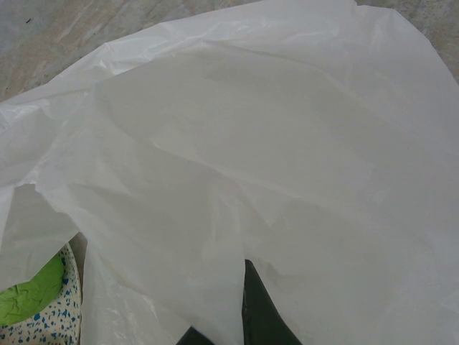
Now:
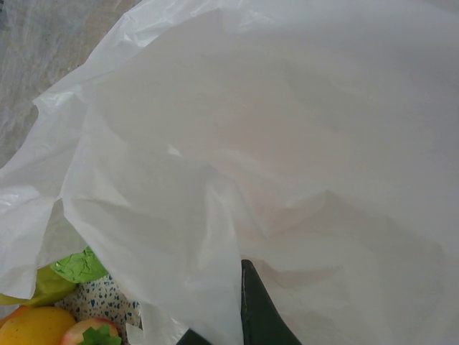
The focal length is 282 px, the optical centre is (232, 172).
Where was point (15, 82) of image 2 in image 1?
out of view
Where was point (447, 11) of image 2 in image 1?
[339, 99]
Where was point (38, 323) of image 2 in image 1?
out of view
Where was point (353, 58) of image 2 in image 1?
[279, 122]
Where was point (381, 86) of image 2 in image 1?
[298, 145]
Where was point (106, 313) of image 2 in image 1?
out of view
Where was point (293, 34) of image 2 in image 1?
[234, 98]
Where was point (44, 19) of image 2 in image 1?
out of view
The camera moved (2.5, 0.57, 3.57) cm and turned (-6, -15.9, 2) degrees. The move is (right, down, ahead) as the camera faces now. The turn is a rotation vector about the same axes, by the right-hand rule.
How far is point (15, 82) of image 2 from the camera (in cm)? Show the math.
In image 1: out of view, so can't triangulate
Depth ≈ 53.2 cm
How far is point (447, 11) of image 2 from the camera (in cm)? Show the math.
In image 1: (339, 99)
Lens distortion: small
With the camera's turn undone = (339, 99) rotated by (6, 15.9, -2) degrees = (445, 45)
Shift in y = 45 - 11 = 34 px
Pixels from centre = 45 - 172 = -127 px
Depth = (focal length * move down - pixels from centre * move ahead) / shift = (282 * 0.57 - (-127) * 3.57) / 34 = (160.74 - (-453.39)) / 34 = 614.13 / 34 = 18.1 cm
